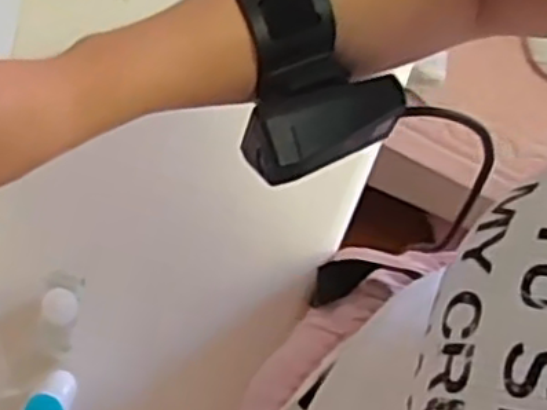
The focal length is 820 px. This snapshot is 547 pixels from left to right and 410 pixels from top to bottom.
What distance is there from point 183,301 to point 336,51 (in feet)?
1.003

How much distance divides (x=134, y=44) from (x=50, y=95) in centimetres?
4.4

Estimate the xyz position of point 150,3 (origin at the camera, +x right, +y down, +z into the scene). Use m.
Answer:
(-0.104, -0.170, 0.687)

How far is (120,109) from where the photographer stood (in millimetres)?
350

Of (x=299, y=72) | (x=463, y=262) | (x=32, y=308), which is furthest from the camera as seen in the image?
(x=32, y=308)

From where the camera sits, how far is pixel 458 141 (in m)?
1.048

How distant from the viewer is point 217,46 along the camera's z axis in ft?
1.191

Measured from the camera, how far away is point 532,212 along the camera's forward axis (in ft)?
0.884

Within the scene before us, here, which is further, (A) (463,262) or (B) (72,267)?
(B) (72,267)

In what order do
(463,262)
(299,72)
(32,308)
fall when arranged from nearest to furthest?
(463,262) < (299,72) < (32,308)

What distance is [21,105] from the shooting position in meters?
0.330

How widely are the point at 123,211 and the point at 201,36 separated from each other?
0.948ft

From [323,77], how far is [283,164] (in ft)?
0.150

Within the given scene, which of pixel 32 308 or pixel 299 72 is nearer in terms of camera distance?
pixel 299 72

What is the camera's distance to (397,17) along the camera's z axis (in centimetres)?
37.6

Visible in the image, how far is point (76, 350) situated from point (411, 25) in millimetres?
353

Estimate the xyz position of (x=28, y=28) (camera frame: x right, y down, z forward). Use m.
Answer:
(-0.206, -0.150, 0.667)

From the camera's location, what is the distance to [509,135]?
40.24 inches

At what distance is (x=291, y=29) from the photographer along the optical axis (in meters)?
0.364

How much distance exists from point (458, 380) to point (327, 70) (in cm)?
16.4

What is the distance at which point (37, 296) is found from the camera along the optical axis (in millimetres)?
591

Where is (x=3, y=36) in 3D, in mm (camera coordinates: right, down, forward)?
(-225, -142, 659)
